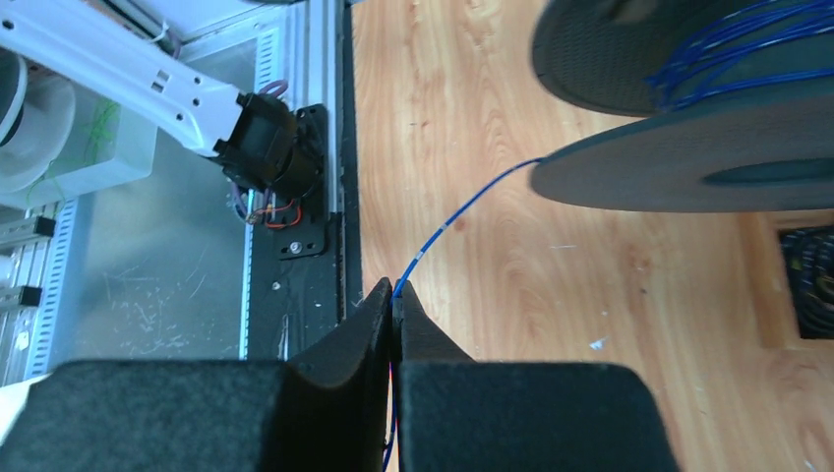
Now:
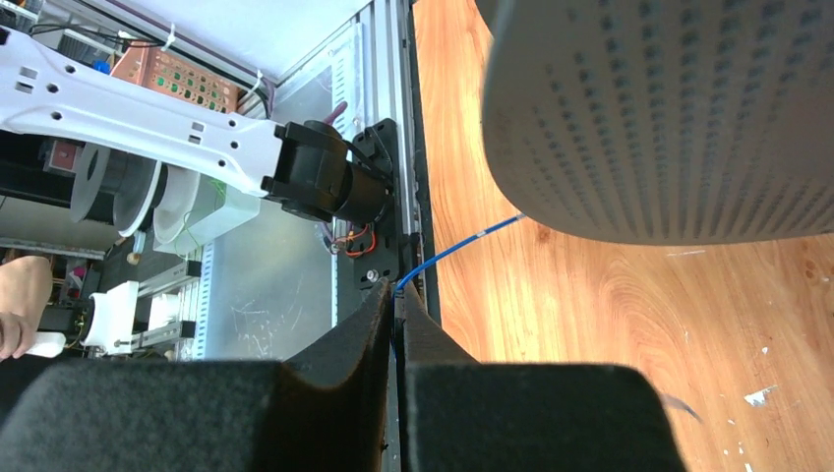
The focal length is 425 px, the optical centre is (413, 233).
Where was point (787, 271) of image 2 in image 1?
[621, 263]
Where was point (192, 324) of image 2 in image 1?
[36, 291]
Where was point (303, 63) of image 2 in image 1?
[220, 27]
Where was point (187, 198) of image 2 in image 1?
[51, 143]
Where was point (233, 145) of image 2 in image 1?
[195, 101]
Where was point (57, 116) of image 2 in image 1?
[9, 26]
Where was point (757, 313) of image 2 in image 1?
[602, 289]
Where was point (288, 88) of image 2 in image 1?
[198, 48]
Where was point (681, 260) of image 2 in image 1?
[559, 251]
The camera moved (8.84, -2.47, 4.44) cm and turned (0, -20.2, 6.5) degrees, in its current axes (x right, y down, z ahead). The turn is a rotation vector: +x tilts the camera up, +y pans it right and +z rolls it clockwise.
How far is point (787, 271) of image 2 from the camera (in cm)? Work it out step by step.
In image 1: (621, 263)
Lens distortion: small
Corrected for the turn = (621, 263) rotated by (0, 20.2, -6.5) degrees = (860, 231)
Disparity in x = 860 - 787 = 73 px
Pixels from centre = 860 - 413 = 447 px
Depth = (focal length * move right - pixels from centre * move ahead) / disparity = (425 * 8.84 - 447 * 4.44) / 73 = (3757 - 1984.68) / 73 = 1772.32 / 73 = 24.3 cm
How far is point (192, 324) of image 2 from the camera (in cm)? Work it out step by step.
In image 1: (36, 291)
Lens distortion: small
Corrected for the turn = (36, 291) rotated by (0, 20.2, -6.5) degrees = (253, 306)
Disparity in x = 253 - 192 = 61 px
Pixels from centre = 253 - 413 = -160 px
Depth = (focal length * move right - pixels from centre * move ahead) / disparity = (425 * 8.84 - (-160) * 4.44) / 61 = (3757 - (-710.4)) / 61 = 4467.4 / 61 = 73.2 cm
